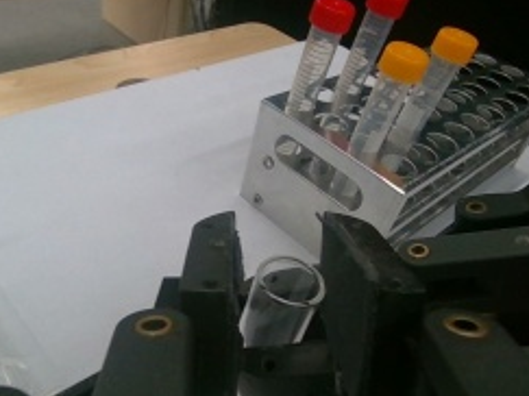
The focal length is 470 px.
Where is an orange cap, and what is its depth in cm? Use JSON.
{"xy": [401, 64], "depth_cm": 21.5}
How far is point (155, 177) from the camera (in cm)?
32.7
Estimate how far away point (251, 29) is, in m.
0.601
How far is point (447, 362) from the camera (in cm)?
6.2
